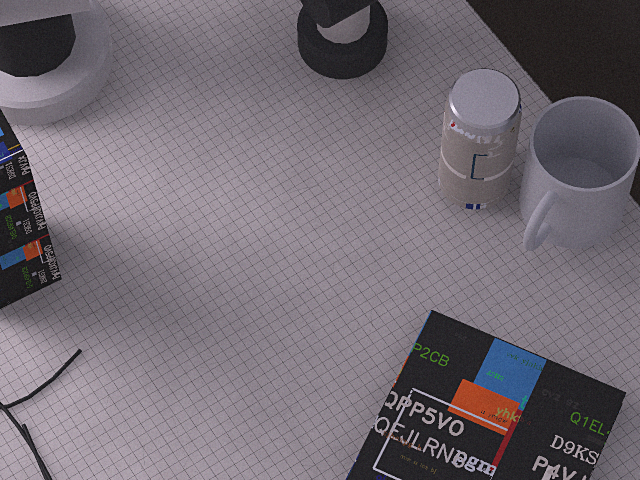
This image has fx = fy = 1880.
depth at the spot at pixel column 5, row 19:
4.9 feet
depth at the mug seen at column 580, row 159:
5.2 feet
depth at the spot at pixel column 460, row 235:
5.1 feet
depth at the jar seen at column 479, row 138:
4.8 feet
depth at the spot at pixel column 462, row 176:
5.0 feet
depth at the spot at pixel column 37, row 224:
4.8 feet
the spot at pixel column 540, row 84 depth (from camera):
6.6 feet
